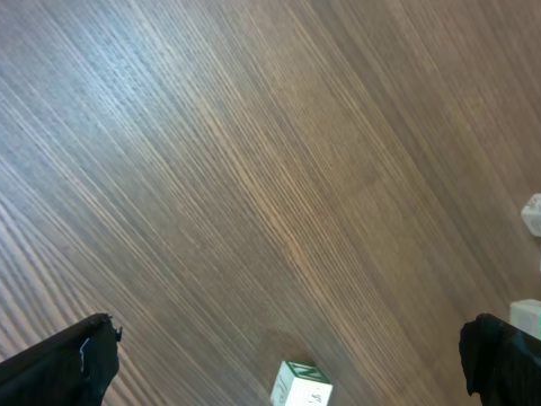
Which way should the wrist camera pan, left or right, to bring the green-faced cube at (537, 316) to the middle of the image?
right
To line up the gripper with the green-faced cube at (537, 316), which way, right or left, should the gripper be moved in the camera's view?
right
